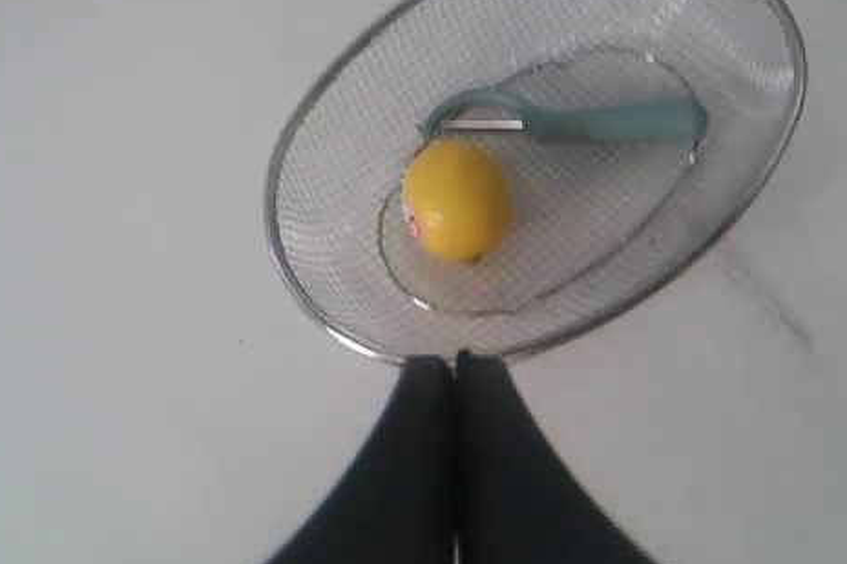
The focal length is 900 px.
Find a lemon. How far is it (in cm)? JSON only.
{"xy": [457, 208], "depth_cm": 45.5}
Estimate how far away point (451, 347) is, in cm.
47.7
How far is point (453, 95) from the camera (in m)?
0.533
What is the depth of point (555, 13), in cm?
54.6
